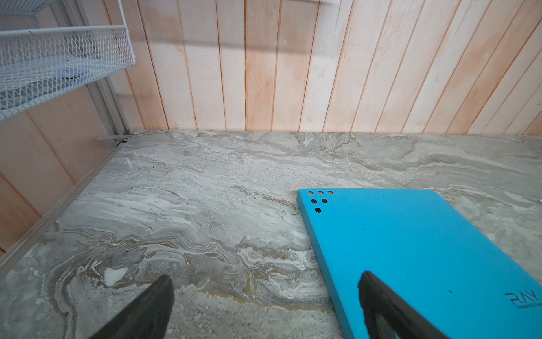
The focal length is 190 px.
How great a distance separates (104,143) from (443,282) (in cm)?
56.1

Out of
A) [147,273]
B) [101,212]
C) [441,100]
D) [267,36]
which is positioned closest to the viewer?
[147,273]

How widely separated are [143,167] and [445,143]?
2.137 ft

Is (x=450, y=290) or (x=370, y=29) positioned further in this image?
(x=370, y=29)

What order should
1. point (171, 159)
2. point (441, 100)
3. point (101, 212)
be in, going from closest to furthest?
point (101, 212) → point (171, 159) → point (441, 100)

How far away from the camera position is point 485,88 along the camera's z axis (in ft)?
1.567

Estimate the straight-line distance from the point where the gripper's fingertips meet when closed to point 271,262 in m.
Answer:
0.121

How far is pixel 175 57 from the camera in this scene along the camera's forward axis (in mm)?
384

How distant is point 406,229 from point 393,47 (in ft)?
1.245

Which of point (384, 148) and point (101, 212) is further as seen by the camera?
point (384, 148)

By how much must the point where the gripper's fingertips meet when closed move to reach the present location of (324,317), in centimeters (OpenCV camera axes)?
(5.5, 7.0, 7.8)

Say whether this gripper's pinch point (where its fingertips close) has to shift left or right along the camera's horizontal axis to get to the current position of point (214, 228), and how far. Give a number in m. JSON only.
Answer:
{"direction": "left", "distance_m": 0.063}

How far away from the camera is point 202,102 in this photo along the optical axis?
1.427 ft

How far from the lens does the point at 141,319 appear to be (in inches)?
2.76

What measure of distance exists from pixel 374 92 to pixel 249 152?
34.0cm

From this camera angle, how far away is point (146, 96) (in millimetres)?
417

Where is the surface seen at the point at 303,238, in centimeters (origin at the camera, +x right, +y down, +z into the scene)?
(4.7, 7.3, 23.3)

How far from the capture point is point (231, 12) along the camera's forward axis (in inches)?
13.96

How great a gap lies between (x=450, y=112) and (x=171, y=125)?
0.721 m

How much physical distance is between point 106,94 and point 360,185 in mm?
510

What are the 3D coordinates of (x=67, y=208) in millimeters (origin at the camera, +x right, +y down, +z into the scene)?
(-260, 41, 249)

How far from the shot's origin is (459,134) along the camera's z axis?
0.543m

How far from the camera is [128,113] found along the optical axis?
17.06 inches

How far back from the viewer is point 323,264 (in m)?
0.194

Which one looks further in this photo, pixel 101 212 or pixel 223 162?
pixel 223 162

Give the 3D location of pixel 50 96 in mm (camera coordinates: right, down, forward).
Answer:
(-211, -72, 186)

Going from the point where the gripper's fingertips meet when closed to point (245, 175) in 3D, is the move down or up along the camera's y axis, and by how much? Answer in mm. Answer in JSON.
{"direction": "up", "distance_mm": 49}
